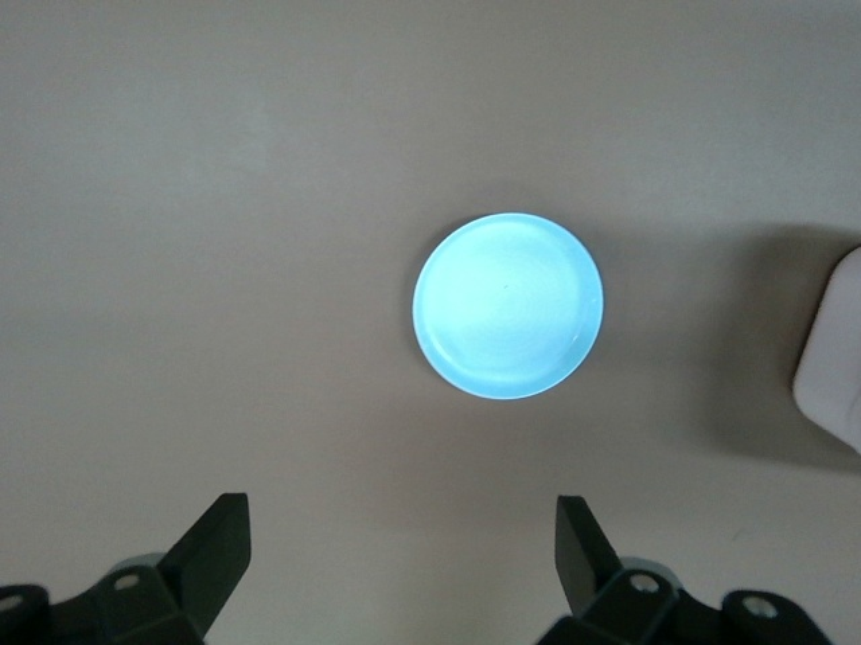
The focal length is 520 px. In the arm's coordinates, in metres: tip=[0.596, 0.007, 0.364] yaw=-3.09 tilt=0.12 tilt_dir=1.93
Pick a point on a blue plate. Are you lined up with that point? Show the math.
Blue plate: at (507, 307)
Going straight down, the gripper lands at: (410, 316)
Offset right in the image ~ 0.098 m
Offset up in the image ~ 0.008 m
Image right, in the arm's axes = (cos(yaw), sin(yaw)) = (cos(-3.09), sin(-3.09)) = (-0.999, -0.052)
Image up, in the arm's axes = (-sin(yaw), cos(yaw)) = (0.052, -0.999)
Move = offset right * image right + offset up * image up = 0.098 * (-0.999, -0.052) + 0.008 * (0.052, -0.999) = (-0.097, -0.013) m
Goal = tip + move = (0.596, 0.007) + (-0.097, -0.013) = (0.499, -0.006) m
Distance to move = sqrt((-0.097)**2 + (-0.013)**2) = 0.098 m
Lined up (within 0.02 m)? 0.098 >= 0.02, so no
